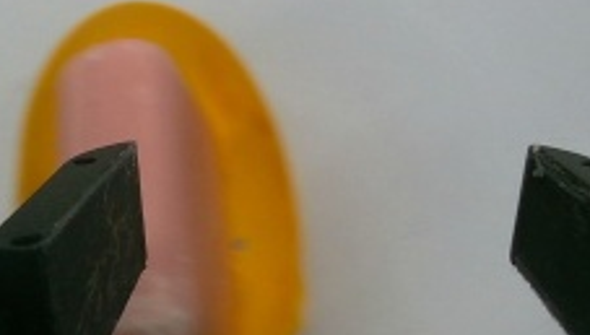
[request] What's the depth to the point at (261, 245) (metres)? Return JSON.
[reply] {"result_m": 0.173}
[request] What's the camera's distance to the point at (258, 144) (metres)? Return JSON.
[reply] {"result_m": 0.181}
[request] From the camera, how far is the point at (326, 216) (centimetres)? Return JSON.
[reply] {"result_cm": 20.1}
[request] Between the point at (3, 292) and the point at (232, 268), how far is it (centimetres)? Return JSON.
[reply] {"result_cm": 10.0}
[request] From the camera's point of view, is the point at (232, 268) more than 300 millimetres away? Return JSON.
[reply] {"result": false}
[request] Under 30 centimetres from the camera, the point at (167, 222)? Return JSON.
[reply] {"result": true}
